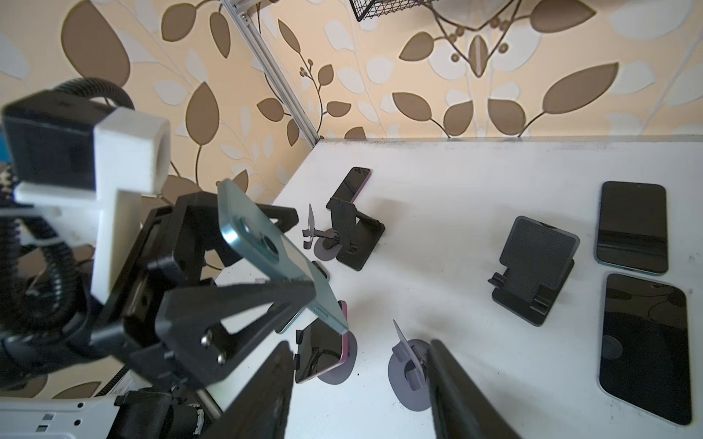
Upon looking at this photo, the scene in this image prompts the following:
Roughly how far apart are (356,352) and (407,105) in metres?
0.553

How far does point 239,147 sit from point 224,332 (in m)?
0.708

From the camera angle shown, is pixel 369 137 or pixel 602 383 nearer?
pixel 602 383

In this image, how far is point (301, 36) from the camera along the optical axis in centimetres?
65.0

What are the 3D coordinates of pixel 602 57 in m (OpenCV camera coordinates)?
(0.412, -0.246, 0.413)

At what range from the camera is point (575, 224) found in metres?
0.402

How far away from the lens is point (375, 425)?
1.160ft

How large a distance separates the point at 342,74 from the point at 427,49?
238 millimetres

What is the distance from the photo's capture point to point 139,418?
1.225 ft

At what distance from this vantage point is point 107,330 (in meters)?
0.116

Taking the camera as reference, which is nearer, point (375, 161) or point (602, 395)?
point (602, 395)

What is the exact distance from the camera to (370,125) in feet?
2.494

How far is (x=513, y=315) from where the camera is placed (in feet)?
1.192

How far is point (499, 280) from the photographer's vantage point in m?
0.340

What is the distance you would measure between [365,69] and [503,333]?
605 mm

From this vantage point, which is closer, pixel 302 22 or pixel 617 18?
pixel 617 18

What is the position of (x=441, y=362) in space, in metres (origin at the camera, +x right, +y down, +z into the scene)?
(0.028, 0.045, 0.081)
